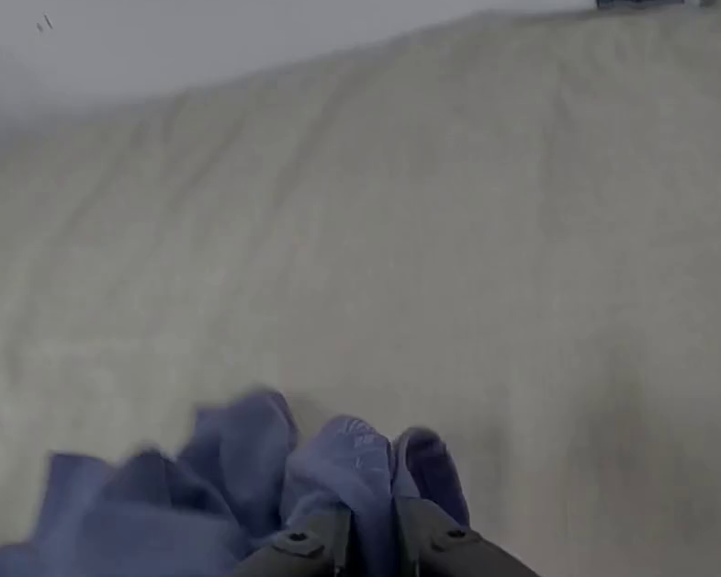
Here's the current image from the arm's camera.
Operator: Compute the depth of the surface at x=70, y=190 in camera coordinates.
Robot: Roughly 75.5cm.
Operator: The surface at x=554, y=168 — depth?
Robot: Roughly 43.6cm.
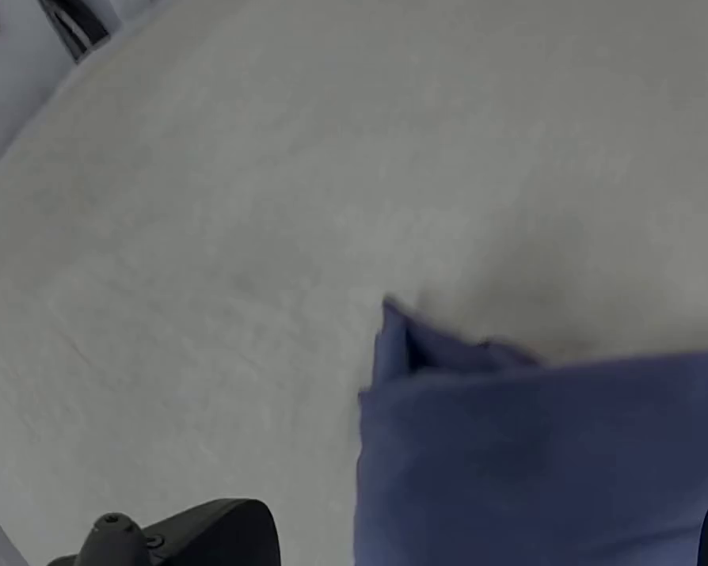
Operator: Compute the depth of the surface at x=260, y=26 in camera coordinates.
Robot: Roughly 43.8cm.
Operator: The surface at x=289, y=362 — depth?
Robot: Roughly 24.1cm.
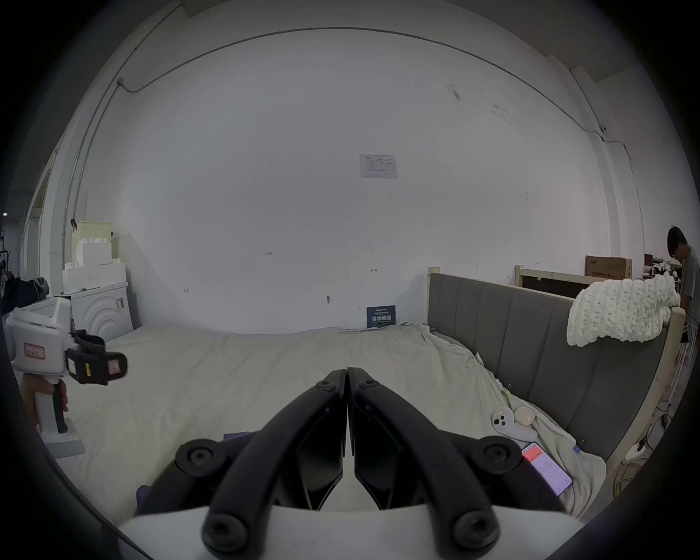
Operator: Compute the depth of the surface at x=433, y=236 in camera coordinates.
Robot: Roughly 122.0cm.
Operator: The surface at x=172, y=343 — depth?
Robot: Roughly 84.4cm.
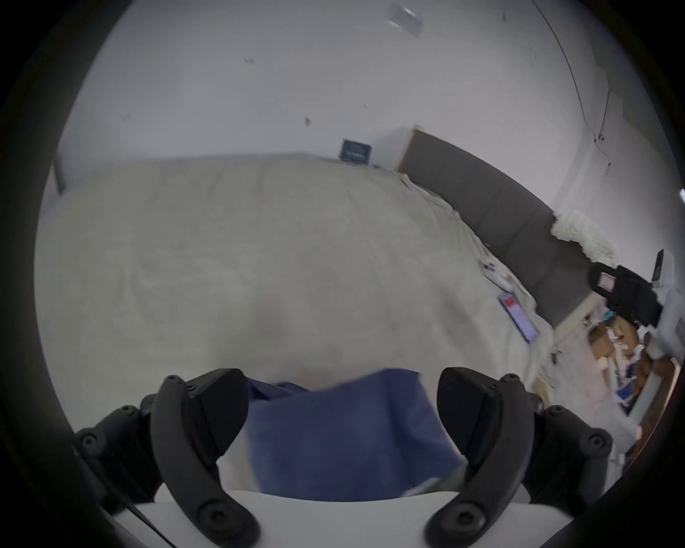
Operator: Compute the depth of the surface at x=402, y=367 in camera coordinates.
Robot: Roughly 29.0cm.
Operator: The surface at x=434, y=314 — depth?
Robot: Roughly 38.4cm.
